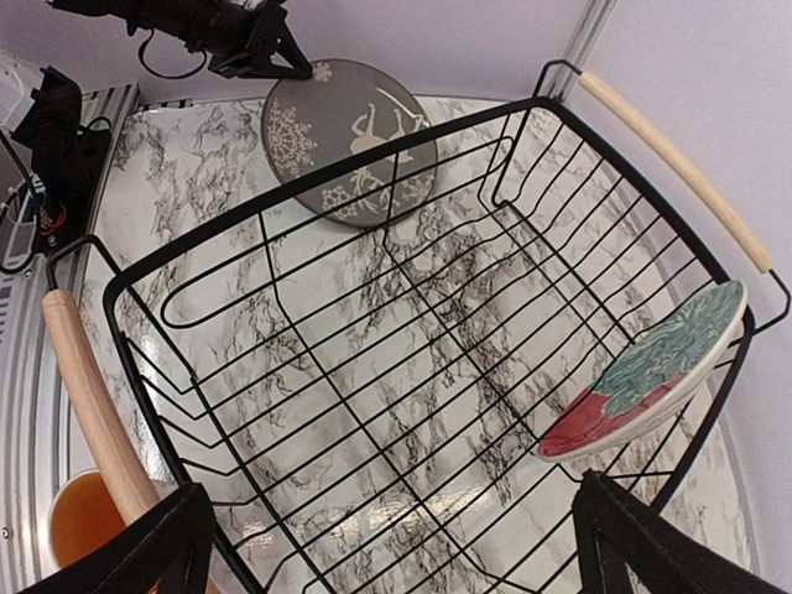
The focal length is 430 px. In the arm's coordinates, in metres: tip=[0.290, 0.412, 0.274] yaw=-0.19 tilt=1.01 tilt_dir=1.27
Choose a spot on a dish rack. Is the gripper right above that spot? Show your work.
Dish rack: pixel (359, 386)
Where the gripper would land: (333, 518)
Gap right in the picture ≈ 0.019 m
Gap up in the picture ≈ 0.117 m
Picture right, in the arm's axes = (cos(yaw), sin(yaw)) = (cos(-0.19), sin(-0.19)) = (0.982, -0.189)
Picture up, in the arm's axes = (-sin(yaw), cos(yaw)) = (0.189, 0.982)
Move = gap right × picture right + gap up × picture up = 0.019 × (0.982, -0.189) + 0.117 × (0.189, 0.982) = (0.041, 0.111) m
Target = tip + move = (0.290, 0.412) + (0.041, 0.111) = (0.331, 0.523) m
Length of the move = √(0.041² + 0.111²) = 0.118 m
Lined up (within 0.02 m)? 0.118 ≥ 0.02, so no
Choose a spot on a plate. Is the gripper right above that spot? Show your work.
Plate: pixel (661, 370)
Where the gripper would land: (333, 518)
Gap right in the picture ≈ 0.257 m
Gap up in the picture ≈ 0.095 m
Picture right, in the arm's axes = (cos(yaw), sin(yaw)) = (cos(-0.19), sin(-0.19)) = (0.982, -0.189)
Picture up, in the arm's axes = (-sin(yaw), cos(yaw)) = (0.189, 0.982)
Move = gap right × picture right + gap up × picture up = 0.257 × (0.982, -0.189) + 0.095 × (0.189, 0.982) = (0.270, 0.045) m
Target = tip + move = (0.290, 0.412) + (0.270, 0.045) = (0.560, 0.457) m
Length of the move = √(0.270² + 0.045²) = 0.274 m
Lined up (within 0.02 m)? 0.274 ≥ 0.02, so no
